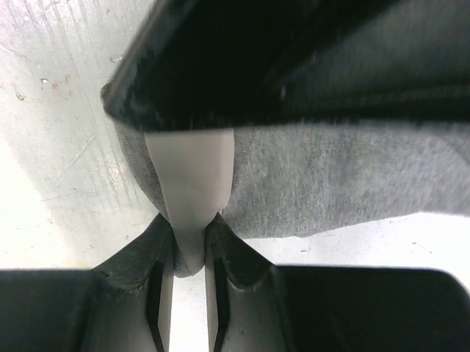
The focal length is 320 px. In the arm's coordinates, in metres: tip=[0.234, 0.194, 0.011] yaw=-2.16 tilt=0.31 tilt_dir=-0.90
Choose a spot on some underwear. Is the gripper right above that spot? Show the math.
Underwear: pixel (342, 184)
Spot straight below the gripper: (188, 214)
Gap right in the picture ≈ 0.072 m
Gap up in the picture ≈ 0.012 m
Picture right, in the arm's axes = (cos(yaw), sin(yaw)) = (cos(-2.16), sin(-2.16)) = (-0.556, -0.831)
Picture up, in the arm's axes = (-sin(yaw), cos(yaw)) = (0.831, -0.556)
Move = gap right × picture right + gap up × picture up = 0.072 × (-0.556, -0.831) + 0.012 × (0.831, -0.556) = (-0.030, -0.067) m
New position = tip + move = (0.234, 0.194) + (-0.030, -0.067) = (0.204, 0.127) m
Length of the move = √((-0.030)² + (-0.067)²) = 0.073 m
Lined up (within 0.02 m)? 0.073 ≥ 0.02, so no
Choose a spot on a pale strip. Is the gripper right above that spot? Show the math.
Pale strip: pixel (189, 176)
Spot straight below the gripper: (188, 214)
Gap right in the picture ≈ -0.001 m
Gap up in the picture ≈ 0.030 m
Picture right, in the arm's axes = (cos(yaw), sin(yaw)) = (cos(-2.16), sin(-2.16)) = (-0.556, -0.831)
Picture up, in the arm's axes = (-sin(yaw), cos(yaw)) = (0.831, -0.556)
Move = gap right × picture right + gap up × picture up = -0.001 × (-0.556, -0.831) + 0.030 × (0.831, -0.556) = (0.025, -0.016) m
New position = tip + move = (0.234, 0.194) + (0.025, -0.016) = (0.259, 0.178) m
Length of the move = √(0.025² + (-0.016)²) = 0.030 m
Lined up (within 0.02 m)? 0.030 ≥ 0.02, so no
